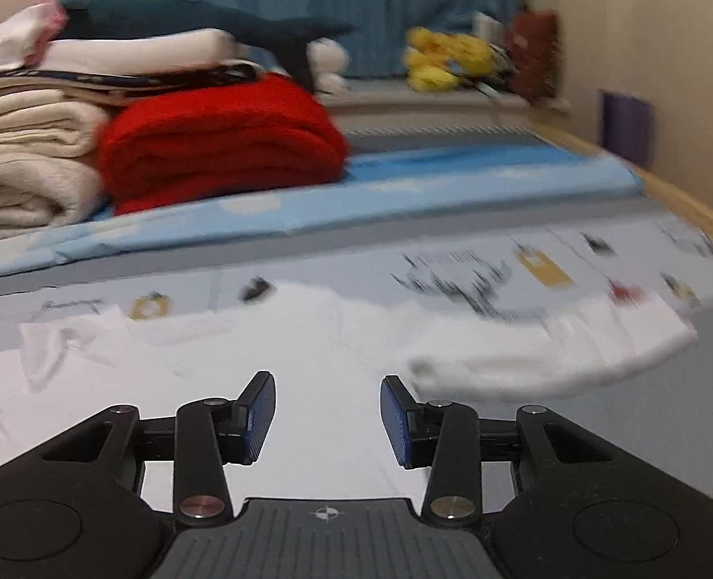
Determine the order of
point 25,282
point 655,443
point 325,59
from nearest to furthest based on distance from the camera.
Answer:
point 655,443, point 25,282, point 325,59

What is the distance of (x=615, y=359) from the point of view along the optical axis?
0.45 metres

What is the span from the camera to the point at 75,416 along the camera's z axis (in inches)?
15.08

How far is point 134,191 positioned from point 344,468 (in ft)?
2.64

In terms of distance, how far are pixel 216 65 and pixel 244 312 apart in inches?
25.25

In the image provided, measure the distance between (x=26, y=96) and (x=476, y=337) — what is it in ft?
3.54

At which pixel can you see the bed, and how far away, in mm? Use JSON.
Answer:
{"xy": [674, 443], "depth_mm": 328}

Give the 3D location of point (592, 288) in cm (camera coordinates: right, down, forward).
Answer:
(36.0, 0.0, 57.6)

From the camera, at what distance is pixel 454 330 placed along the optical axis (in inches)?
20.20

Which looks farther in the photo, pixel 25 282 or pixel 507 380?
pixel 25 282

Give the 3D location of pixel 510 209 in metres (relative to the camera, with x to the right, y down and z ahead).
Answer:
(0.322, -0.165, 0.835)

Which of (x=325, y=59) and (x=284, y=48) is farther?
(x=325, y=59)

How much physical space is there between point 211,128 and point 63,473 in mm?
869

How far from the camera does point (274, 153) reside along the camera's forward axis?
0.88 m

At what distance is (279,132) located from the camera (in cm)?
84.0

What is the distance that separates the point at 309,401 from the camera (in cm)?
42.0

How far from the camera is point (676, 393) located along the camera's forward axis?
1.257 ft

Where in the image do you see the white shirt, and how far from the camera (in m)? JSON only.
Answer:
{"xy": [310, 358], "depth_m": 0.478}

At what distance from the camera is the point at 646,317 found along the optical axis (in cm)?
50.9
